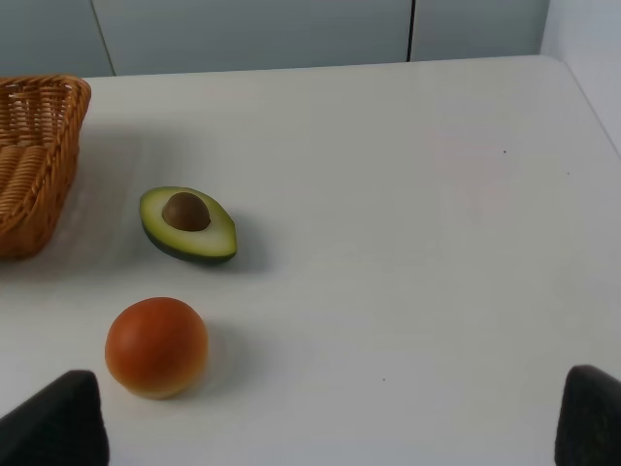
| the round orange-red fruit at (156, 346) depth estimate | 0.381 meters |
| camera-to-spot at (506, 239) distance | 0.497 meters |
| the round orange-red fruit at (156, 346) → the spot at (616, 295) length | 0.346 meters |
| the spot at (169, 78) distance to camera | 0.674 meters |
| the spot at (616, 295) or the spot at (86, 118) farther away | The spot at (86, 118) |
